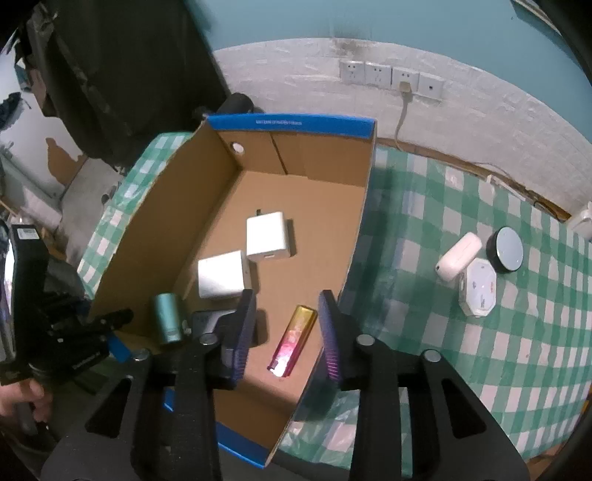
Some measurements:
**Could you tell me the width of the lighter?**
26 millimetres.

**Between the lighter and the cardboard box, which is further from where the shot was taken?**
The cardboard box.

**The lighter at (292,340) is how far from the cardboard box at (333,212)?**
166 millimetres.

